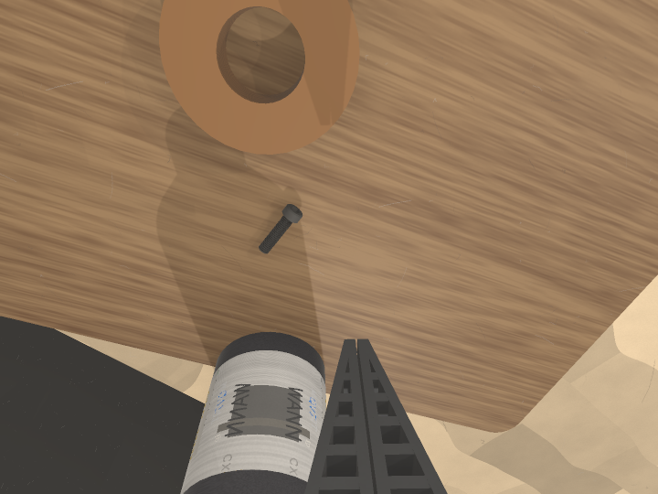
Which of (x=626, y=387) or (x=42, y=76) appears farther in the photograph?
(x=626, y=387)

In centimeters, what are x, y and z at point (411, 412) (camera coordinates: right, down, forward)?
(5.6, 11.3, 27.7)

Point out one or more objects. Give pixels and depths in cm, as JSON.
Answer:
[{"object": "bottle", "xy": [260, 418], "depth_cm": 18.6}, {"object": "bolt", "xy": [281, 227], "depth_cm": 19.5}]

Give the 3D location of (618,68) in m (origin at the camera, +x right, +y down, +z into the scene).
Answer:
(0.122, -0.075, 0.171)

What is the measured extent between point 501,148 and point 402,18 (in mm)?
73

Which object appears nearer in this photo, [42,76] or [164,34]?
[164,34]

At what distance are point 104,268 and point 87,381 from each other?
43.5 centimetres

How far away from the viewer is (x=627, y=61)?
170mm

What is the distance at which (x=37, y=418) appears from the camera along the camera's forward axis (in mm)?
480

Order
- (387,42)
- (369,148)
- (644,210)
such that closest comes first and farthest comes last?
(387,42) → (369,148) → (644,210)

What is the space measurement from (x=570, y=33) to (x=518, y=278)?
4.72 inches

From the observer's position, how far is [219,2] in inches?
5.43

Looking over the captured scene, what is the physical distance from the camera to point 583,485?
1.085 ft

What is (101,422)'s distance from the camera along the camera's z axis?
52.8cm

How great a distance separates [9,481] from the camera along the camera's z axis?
1.390ft

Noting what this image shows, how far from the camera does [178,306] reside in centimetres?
22.5

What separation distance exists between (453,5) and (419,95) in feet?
0.11

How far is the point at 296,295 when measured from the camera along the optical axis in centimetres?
22.4
